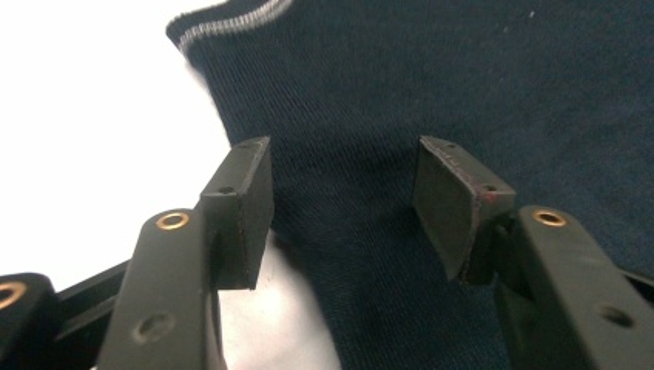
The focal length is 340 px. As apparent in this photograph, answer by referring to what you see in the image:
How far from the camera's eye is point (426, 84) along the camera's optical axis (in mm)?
159

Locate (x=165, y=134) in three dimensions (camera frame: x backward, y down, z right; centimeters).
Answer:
(-14.0, -2.1, -6.8)

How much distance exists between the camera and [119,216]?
123 millimetres

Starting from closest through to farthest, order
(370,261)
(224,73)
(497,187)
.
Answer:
(497,187) < (370,261) < (224,73)

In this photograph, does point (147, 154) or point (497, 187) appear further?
point (147, 154)

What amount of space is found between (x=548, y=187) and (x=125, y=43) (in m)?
0.207

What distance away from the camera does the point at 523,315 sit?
2.67 inches

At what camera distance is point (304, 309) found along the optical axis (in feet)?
0.378

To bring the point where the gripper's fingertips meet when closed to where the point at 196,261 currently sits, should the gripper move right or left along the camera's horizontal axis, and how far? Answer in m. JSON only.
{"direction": "left", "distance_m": 0.029}

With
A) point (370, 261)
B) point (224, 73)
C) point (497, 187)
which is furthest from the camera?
point (224, 73)

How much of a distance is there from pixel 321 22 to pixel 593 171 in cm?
14.9

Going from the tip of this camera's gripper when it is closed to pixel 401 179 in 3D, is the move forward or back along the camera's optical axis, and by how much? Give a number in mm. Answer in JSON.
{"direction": "forward", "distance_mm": 25}

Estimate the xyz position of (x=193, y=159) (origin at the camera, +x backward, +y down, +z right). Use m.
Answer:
(-0.134, -0.010, -0.054)

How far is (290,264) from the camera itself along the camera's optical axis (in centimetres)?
12.2

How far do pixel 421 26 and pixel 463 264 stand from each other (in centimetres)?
13.9

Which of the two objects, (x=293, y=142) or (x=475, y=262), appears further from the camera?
(x=293, y=142)

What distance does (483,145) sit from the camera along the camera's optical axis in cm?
15.0

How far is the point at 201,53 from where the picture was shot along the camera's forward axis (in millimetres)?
148

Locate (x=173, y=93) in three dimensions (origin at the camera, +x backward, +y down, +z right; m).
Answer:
(-0.147, -0.041, -0.068)

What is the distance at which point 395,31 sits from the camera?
6.73 inches

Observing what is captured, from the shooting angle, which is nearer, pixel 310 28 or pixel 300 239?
pixel 300 239

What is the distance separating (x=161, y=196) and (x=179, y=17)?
88 millimetres

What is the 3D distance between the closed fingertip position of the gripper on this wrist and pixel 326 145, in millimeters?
23

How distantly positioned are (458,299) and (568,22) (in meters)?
0.171

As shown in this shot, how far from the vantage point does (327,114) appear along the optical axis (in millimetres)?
134

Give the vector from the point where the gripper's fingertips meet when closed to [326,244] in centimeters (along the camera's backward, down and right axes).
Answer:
(-0.8, 2.5, -0.5)

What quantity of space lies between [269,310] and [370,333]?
3.9 centimetres
